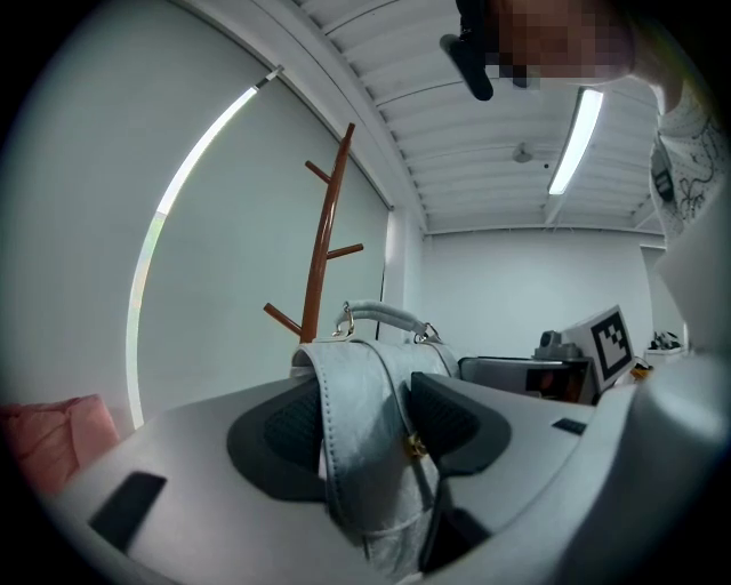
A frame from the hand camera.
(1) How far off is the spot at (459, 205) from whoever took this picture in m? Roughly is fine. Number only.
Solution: 2.2
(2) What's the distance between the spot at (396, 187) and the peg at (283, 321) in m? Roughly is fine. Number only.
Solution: 1.9
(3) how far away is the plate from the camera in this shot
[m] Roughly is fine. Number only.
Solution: Plate not visible
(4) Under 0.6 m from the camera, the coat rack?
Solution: Yes
